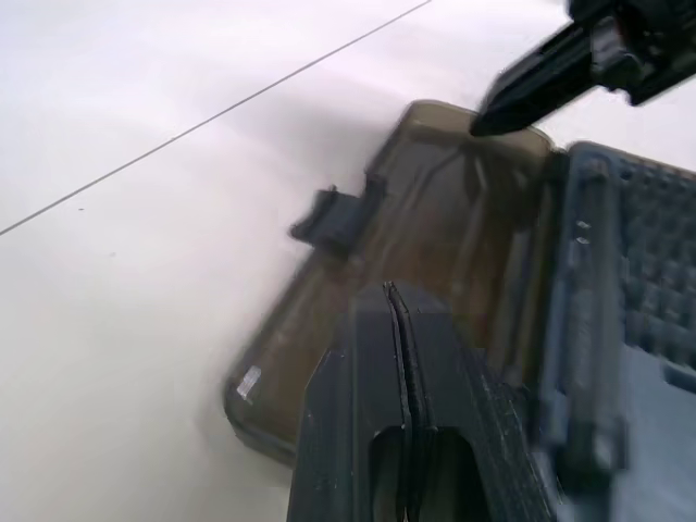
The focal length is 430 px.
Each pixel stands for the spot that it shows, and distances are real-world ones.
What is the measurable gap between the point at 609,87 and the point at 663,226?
0.07 m

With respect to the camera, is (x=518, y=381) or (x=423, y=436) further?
(x=518, y=381)

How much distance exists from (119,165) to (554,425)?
0.738 feet

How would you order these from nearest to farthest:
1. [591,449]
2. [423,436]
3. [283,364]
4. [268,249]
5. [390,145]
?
[423,436]
[591,449]
[283,364]
[268,249]
[390,145]

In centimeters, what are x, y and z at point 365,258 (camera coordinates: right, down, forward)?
(0.8, -0.2, 18.5)

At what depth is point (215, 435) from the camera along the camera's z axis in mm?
135

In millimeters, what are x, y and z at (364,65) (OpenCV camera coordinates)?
(12, -142, 307)

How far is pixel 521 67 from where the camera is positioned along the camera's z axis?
203 millimetres

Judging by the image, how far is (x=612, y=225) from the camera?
179 millimetres

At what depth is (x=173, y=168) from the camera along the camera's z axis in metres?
0.22

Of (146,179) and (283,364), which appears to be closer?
(283,364)

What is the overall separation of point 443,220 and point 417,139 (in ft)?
0.20

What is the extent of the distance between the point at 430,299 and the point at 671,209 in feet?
0.58

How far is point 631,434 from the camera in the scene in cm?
12.8

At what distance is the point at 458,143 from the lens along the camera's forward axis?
0.24 m

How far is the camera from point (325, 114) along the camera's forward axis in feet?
0.85

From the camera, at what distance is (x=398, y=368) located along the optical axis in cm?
6.5

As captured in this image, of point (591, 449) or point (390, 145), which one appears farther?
point (390, 145)

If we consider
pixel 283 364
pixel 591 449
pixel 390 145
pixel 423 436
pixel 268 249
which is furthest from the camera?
pixel 390 145

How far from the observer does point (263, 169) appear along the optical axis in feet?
0.73

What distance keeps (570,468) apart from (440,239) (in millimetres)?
104

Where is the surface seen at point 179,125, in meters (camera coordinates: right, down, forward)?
(-0.096, -0.079, 0.245)

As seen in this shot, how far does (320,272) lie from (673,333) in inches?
5.25
